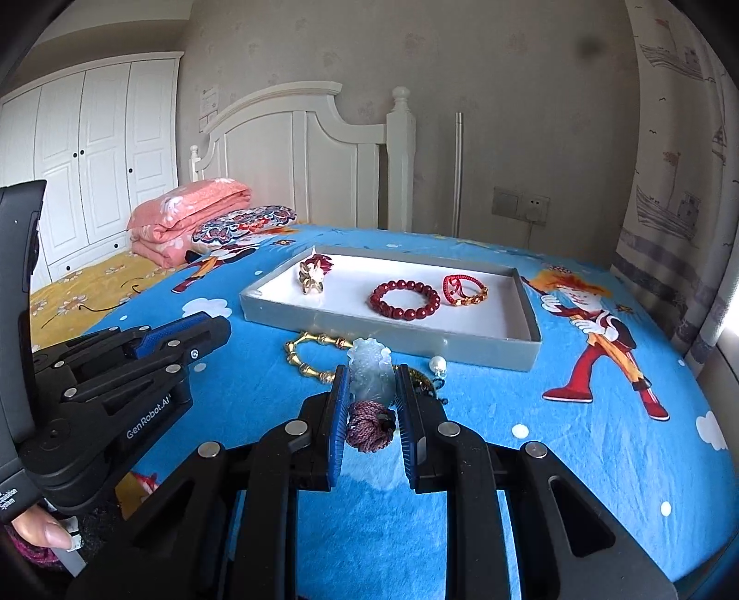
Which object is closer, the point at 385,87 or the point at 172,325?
the point at 172,325

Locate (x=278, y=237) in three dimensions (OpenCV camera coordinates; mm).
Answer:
(-194, -140, 557)

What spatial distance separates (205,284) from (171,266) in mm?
808

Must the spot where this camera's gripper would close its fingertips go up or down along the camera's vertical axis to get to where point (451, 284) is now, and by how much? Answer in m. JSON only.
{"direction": "up", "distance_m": 0.061}

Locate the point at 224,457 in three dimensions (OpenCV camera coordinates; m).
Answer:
(-0.039, 0.040, 0.060)

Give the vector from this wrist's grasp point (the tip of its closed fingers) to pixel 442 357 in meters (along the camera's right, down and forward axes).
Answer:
(0.059, 0.008, 0.105)

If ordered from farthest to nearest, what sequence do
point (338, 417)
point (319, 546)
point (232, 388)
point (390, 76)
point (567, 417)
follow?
1. point (390, 76)
2. point (232, 388)
3. point (567, 417)
4. point (319, 546)
5. point (338, 417)

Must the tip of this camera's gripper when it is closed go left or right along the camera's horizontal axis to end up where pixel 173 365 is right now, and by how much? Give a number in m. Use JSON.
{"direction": "left", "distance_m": 0.086}

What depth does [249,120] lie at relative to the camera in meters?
1.060

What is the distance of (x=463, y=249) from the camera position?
50.3 centimetres

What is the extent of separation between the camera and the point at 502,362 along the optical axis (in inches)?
8.58

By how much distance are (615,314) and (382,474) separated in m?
0.383

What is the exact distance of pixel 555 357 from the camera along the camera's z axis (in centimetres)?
23.1

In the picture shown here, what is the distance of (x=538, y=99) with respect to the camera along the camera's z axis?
55.4 cm

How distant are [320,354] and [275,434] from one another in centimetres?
17.7

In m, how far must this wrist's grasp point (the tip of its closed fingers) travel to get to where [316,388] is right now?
0.095

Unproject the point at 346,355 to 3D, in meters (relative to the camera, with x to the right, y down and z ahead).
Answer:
(-0.022, 0.043, 0.244)

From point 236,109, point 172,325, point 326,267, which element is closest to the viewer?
point 172,325

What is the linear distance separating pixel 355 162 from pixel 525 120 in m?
0.585

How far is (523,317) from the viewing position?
266 millimetres

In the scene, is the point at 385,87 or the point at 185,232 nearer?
the point at 385,87

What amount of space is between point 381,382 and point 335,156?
101.2cm

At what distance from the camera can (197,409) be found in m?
0.181

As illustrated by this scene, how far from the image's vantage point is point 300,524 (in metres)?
0.116

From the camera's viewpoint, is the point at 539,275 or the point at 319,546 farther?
the point at 539,275

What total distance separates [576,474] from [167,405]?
0.229 metres

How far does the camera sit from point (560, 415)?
0.171 metres
